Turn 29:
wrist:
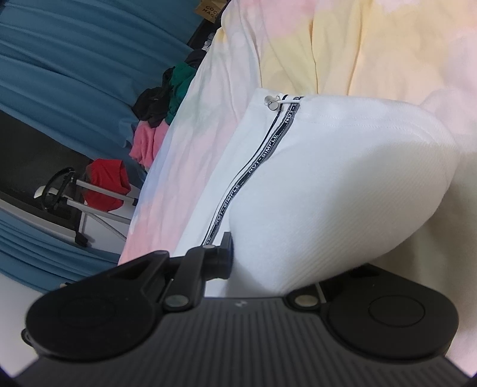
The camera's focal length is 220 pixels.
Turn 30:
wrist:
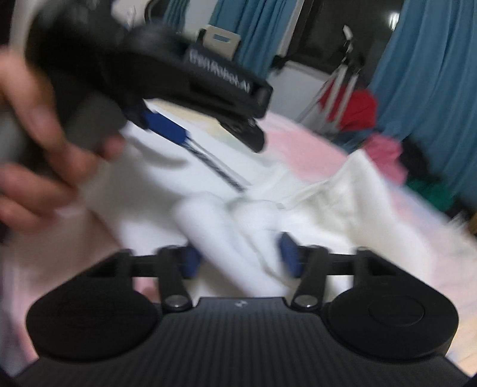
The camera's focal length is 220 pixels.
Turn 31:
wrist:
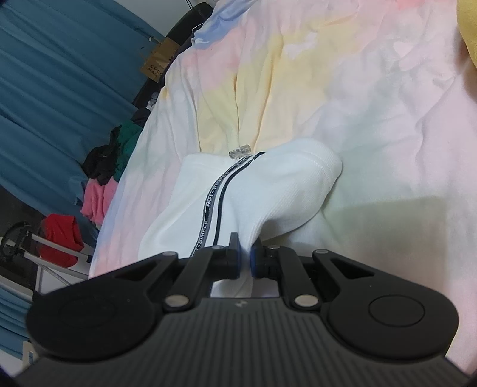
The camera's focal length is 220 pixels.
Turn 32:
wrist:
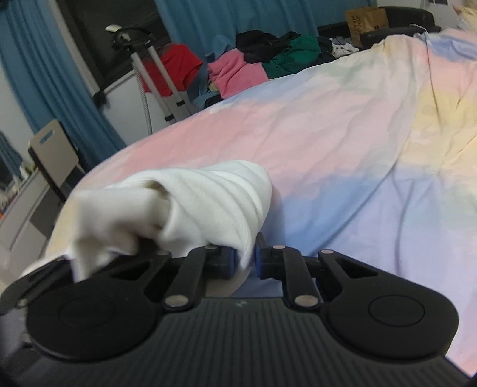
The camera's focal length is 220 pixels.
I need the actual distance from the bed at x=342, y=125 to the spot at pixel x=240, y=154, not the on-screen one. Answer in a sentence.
The Euclidean distance from the bed at x=342, y=125 to the spot at pixel x=240, y=154 measures 186 mm.
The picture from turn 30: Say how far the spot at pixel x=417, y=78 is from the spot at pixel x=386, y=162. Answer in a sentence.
From the spot at pixel x=417, y=78 to the spot at pixel x=386, y=162 it is 692 mm.
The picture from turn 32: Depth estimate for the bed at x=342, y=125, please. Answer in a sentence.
Measured from the camera, the bed at x=342, y=125 is 343 mm away.
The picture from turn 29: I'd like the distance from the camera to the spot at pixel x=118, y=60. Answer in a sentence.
From where the picture was taken, the spot at pixel x=118, y=60 is about 1166 mm away.
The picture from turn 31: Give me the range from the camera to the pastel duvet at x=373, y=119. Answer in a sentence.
The distance between the lens and the pastel duvet at x=373, y=119 is 166 mm.
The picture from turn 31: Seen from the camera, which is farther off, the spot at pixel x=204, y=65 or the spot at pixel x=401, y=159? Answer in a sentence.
Measured from the camera, the farther of the spot at pixel x=204, y=65 and the spot at pixel x=401, y=159 is the spot at pixel x=204, y=65.
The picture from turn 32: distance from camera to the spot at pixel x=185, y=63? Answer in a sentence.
The spot at pixel x=185, y=63 is at a depth of 1102 mm.
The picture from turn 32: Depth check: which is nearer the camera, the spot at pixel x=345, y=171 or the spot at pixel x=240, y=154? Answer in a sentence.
Of the spot at pixel x=345, y=171 and the spot at pixel x=240, y=154, the shallower in depth is the spot at pixel x=345, y=171.
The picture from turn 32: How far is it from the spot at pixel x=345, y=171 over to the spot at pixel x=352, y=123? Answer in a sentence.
The spot at pixel x=345, y=171 and the spot at pixel x=352, y=123 are 121 mm apart.
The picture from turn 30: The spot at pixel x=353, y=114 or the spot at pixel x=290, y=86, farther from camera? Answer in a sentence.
Of the spot at pixel x=353, y=114 and the spot at pixel x=290, y=86, the more remote from the camera is the spot at pixel x=290, y=86.
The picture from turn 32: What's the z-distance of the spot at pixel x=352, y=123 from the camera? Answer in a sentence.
The range from the camera to the spot at pixel x=352, y=123 is 337 mm.
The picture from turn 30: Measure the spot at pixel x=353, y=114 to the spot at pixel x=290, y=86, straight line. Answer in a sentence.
The direct distance between the spot at pixel x=353, y=114 and the spot at pixel x=290, y=86 works out to 683 mm.
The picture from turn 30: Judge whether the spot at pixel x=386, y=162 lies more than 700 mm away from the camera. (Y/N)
Y.
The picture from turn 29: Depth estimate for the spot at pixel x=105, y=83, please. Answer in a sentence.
The depth at the spot at pixel x=105, y=83 is 1188 mm.
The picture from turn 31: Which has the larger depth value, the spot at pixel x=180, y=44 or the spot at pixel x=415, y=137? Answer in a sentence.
Out of the spot at pixel x=180, y=44 and the spot at pixel x=415, y=137, the one further from the camera is the spot at pixel x=180, y=44.
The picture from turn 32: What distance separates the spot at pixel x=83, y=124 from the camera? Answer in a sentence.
The picture puts the spot at pixel x=83, y=124 at a depth of 1423 mm.
